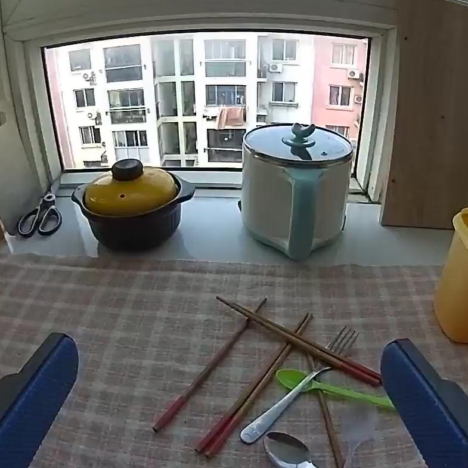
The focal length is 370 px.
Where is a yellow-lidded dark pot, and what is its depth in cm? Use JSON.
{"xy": [129, 206], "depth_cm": 51.4}
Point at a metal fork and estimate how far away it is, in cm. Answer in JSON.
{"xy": [259, 427], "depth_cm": 32.1}
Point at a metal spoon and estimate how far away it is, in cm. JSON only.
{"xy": [288, 453], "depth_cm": 29.3}
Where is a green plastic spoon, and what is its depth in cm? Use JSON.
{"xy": [288, 378], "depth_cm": 36.4}
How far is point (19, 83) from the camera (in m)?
0.585
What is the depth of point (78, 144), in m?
0.733
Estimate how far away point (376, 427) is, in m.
0.311
